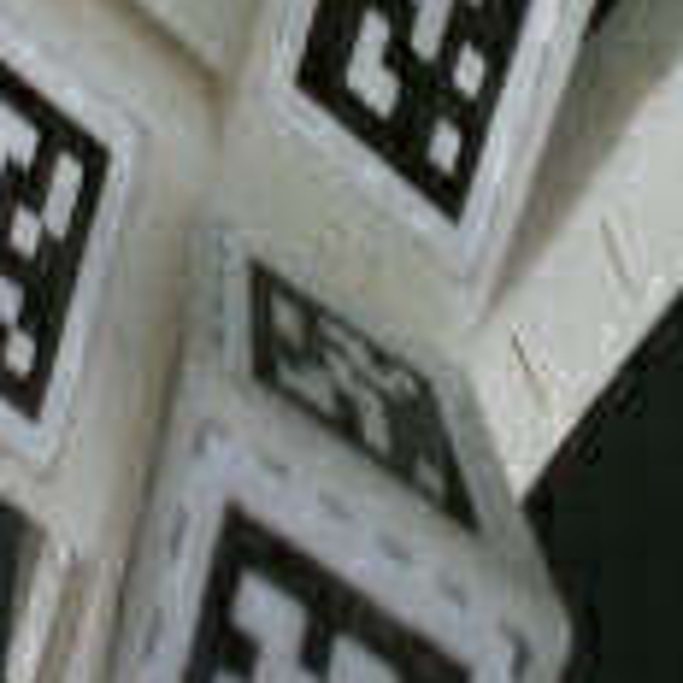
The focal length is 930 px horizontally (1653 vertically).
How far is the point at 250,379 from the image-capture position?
0.07 metres

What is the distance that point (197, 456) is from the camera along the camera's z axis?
66 millimetres

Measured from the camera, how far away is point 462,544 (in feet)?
0.24

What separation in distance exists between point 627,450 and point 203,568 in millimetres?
166

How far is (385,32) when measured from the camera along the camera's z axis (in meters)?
0.10

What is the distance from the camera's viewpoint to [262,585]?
0.07 m

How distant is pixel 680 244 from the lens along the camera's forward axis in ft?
0.60

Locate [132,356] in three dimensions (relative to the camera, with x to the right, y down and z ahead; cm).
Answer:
(-2.3, 0.1, 9.9)

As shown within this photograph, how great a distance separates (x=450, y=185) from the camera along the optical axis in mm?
100

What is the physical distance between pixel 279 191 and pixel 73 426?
0.088 feet

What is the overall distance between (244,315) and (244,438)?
14 mm

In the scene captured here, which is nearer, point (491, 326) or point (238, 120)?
point (238, 120)

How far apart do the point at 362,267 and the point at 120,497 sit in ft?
0.10

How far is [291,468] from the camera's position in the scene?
0.07 meters

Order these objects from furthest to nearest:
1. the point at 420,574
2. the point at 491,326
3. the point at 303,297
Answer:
the point at 491,326
the point at 303,297
the point at 420,574

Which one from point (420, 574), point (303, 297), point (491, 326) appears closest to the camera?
point (420, 574)

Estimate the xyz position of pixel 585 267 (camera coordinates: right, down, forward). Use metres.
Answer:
(0.045, -0.008, 0.181)

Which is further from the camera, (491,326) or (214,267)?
(491,326)

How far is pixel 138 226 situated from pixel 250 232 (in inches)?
0.47

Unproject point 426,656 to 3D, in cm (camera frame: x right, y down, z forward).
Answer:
(0.6, 1.3, 7.1)

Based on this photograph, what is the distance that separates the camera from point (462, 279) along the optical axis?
102mm

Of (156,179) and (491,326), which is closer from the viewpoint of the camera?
(156,179)
